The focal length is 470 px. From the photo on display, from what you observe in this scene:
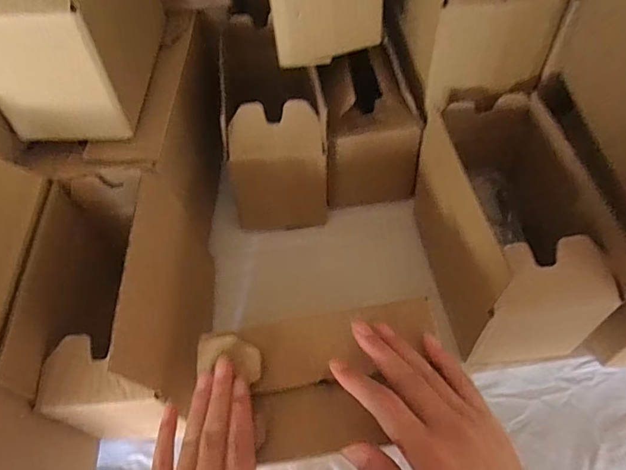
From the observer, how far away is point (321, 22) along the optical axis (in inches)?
15.83

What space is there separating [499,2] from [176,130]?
11.48 inches

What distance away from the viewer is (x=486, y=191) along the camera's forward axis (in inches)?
18.08

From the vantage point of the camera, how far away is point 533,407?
41.9cm

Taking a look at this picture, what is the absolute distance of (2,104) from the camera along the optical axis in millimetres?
357

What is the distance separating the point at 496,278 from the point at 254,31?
1.202ft

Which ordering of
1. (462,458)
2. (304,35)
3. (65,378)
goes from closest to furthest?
(462,458), (65,378), (304,35)

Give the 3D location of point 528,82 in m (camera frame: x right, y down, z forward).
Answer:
(0.184, -0.130, 0.409)

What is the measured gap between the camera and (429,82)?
0.412m

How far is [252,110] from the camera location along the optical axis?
42.8 centimetres

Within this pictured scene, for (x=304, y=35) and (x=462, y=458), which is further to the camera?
(x=304, y=35)

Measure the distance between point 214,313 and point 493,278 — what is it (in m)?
0.278

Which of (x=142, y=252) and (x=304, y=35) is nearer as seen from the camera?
(x=142, y=252)

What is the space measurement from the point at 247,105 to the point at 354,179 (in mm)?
143

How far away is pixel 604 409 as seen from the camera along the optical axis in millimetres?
413

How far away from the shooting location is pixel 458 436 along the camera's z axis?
10.76 inches

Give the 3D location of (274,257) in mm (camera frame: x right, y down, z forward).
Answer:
(-44, 25, 515)

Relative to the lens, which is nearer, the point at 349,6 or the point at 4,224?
the point at 4,224

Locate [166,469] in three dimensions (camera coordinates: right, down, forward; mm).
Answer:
(-94, 150, 293)

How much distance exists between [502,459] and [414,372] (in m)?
0.067

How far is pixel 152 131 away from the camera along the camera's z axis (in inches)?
15.80

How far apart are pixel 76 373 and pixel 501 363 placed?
1.158 feet

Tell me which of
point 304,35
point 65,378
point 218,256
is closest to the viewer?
point 65,378
